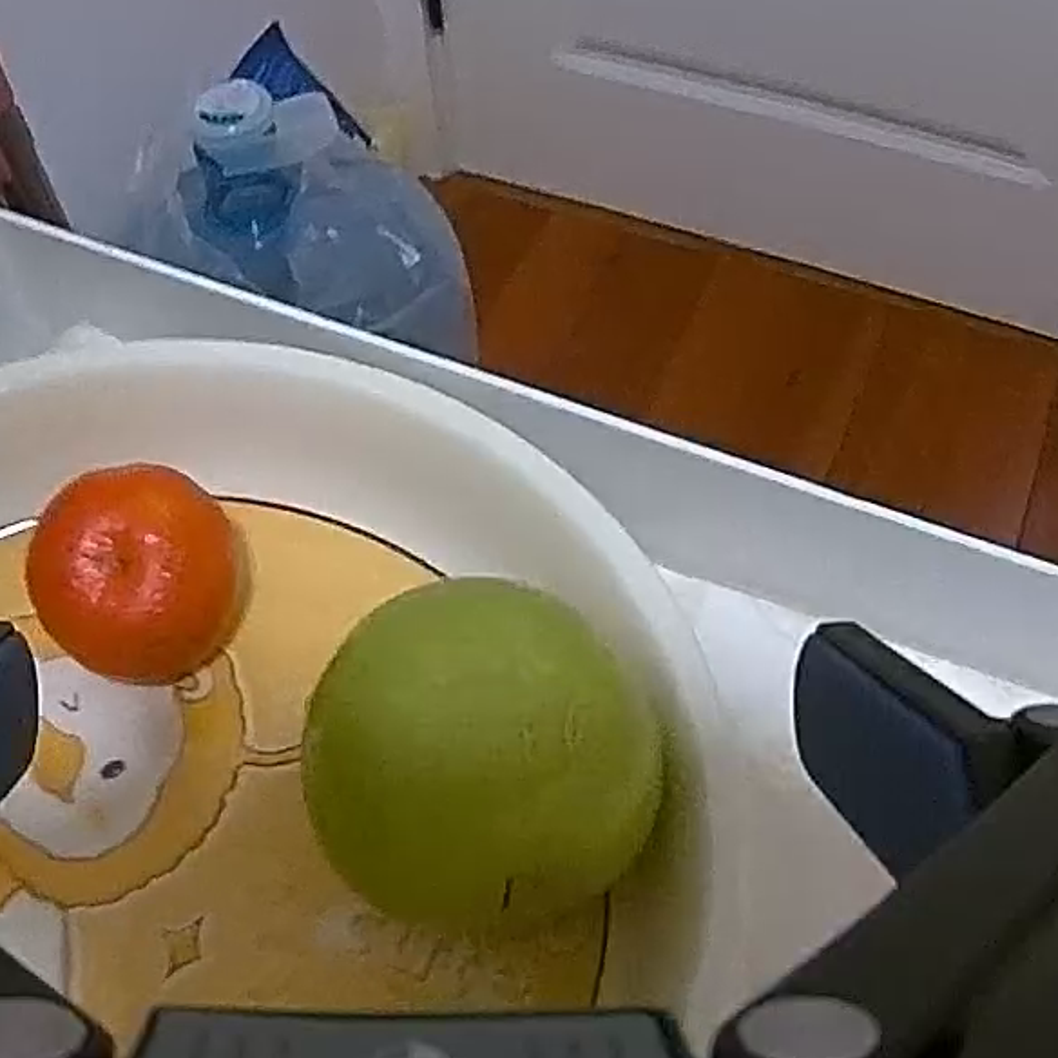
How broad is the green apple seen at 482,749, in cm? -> ~5.2 cm
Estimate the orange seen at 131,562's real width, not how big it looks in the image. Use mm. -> ~39 mm
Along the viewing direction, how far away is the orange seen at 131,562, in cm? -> ~22.7 cm
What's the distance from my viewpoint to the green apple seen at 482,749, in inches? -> ~7.1 in
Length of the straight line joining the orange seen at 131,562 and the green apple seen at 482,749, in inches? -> ~3.0 in
